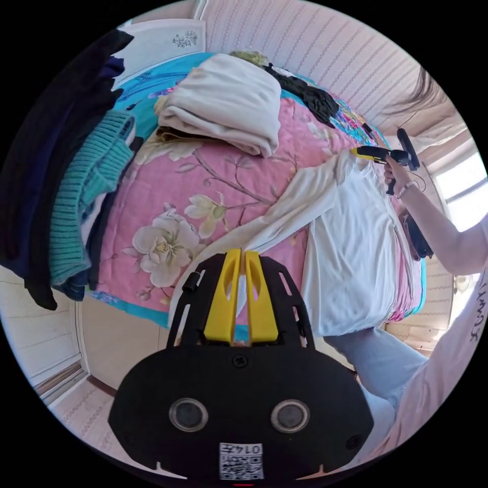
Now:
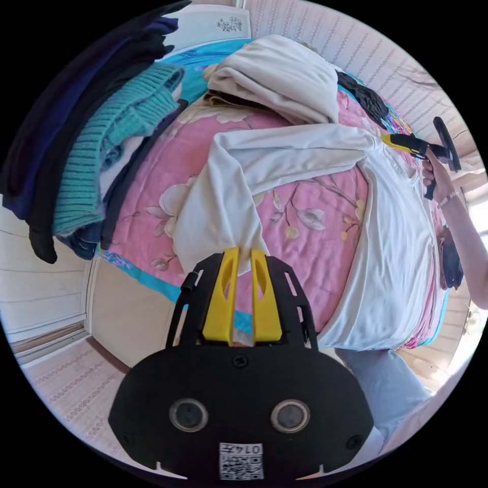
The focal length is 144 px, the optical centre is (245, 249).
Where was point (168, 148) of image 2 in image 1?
[131, 192]
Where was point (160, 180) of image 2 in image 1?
[130, 224]
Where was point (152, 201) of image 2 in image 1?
[126, 243]
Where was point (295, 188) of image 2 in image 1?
[242, 212]
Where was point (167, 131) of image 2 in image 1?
[127, 174]
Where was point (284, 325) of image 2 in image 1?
on the gripper
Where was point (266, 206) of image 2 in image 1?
[219, 233]
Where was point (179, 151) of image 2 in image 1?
[141, 194]
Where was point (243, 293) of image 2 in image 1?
hidden
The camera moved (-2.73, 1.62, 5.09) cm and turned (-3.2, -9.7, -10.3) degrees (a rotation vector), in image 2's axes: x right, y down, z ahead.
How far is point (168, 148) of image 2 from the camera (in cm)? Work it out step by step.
In image 1: (131, 192)
Lens distortion: too large to triangulate
Estimated depth ≈ 19.7 cm
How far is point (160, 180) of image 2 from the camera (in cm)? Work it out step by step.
In image 1: (130, 224)
Lens distortion: too large to triangulate
Estimated depth ≈ 19.5 cm
